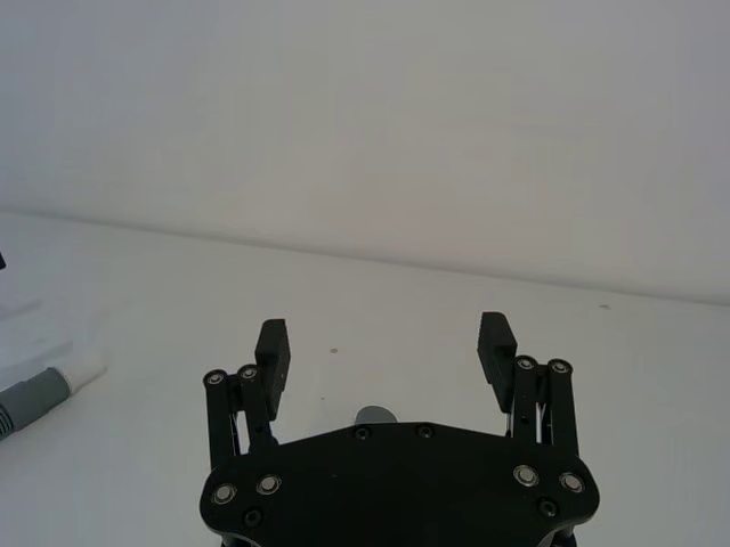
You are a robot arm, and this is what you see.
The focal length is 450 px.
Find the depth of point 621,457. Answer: Roughly 258 millimeters.
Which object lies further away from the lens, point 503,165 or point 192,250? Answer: Point 192,250.
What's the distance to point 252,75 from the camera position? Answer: Roughly 394 millimeters.
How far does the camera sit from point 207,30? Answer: Roughly 383 millimeters.
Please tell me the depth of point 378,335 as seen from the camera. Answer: Roughly 360 millimeters.
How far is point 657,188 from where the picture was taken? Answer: Roughly 360 millimeters.
